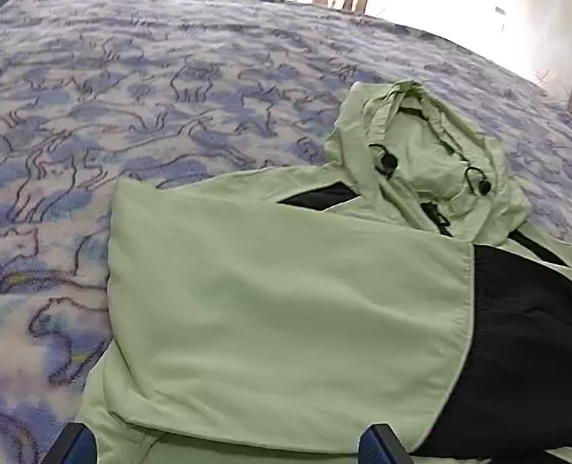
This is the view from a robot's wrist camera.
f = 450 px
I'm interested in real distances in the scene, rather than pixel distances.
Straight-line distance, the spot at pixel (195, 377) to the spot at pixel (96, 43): 61 cm.
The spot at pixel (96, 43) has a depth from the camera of 63 cm.
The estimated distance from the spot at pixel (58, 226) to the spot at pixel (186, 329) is 16 cm.
